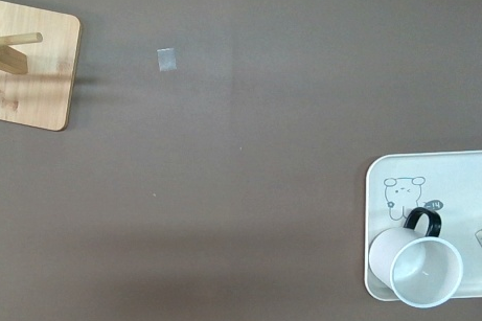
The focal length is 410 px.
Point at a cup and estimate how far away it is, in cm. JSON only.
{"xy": [418, 265], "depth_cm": 59.4}
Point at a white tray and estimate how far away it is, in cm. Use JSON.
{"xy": [467, 186], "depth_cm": 58.8}
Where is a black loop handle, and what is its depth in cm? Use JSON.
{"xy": [435, 219], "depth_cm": 52.7}
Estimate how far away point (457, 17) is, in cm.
55.3
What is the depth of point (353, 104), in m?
0.57
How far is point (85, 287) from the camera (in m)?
0.62
